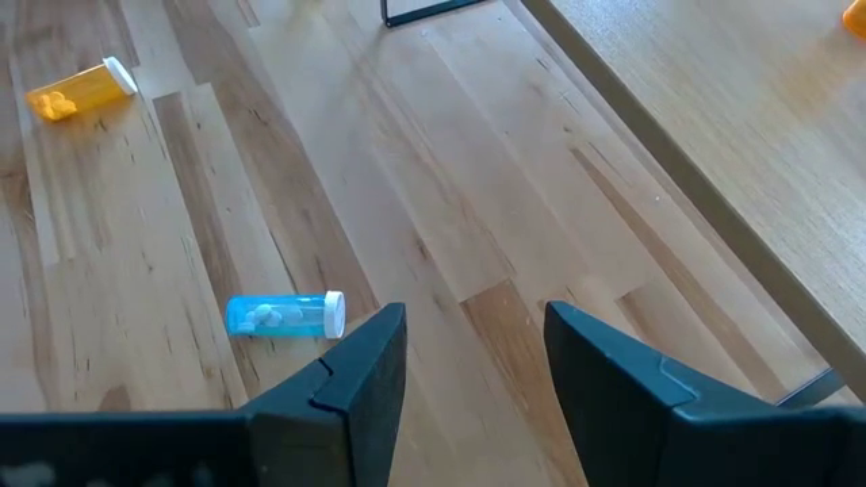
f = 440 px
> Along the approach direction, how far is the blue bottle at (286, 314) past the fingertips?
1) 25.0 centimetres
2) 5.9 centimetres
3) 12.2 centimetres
3
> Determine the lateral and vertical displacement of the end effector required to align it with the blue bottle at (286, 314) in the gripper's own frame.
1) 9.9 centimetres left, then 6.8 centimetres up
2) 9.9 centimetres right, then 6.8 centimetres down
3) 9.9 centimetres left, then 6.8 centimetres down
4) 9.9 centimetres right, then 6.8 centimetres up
3
